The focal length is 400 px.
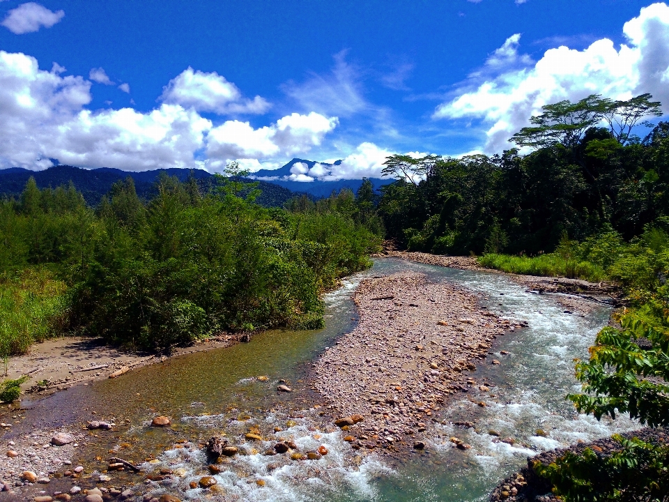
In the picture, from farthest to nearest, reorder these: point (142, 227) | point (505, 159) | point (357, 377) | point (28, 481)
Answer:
1. point (505, 159)
2. point (142, 227)
3. point (357, 377)
4. point (28, 481)

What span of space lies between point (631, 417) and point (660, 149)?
35.7 meters

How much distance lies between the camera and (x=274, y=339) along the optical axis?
13.8 meters

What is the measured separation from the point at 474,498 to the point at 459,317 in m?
10.5

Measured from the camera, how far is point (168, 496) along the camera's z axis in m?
5.79

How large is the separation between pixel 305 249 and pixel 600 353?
20425mm

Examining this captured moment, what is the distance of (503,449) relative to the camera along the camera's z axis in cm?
711

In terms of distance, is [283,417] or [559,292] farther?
[559,292]

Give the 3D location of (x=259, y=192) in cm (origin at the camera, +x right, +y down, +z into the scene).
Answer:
(-427, -336, 2280)

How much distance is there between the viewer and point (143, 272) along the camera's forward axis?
1184 cm

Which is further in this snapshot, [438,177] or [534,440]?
[438,177]

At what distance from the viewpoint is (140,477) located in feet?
20.6

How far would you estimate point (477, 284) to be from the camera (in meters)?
24.6

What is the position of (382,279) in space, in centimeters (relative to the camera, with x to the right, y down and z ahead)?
(315, 188, 2603)

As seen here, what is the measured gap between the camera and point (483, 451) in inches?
278

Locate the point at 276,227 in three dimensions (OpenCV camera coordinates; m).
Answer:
(-3.46, -1.39, 23.78)

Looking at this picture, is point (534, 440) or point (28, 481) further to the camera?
point (534, 440)

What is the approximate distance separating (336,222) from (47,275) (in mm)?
20577

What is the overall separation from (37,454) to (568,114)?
45573mm

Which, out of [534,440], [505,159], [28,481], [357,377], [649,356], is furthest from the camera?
[505,159]

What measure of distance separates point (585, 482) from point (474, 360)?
348 inches

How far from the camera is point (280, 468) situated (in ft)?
21.6

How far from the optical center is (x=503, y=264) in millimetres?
31062
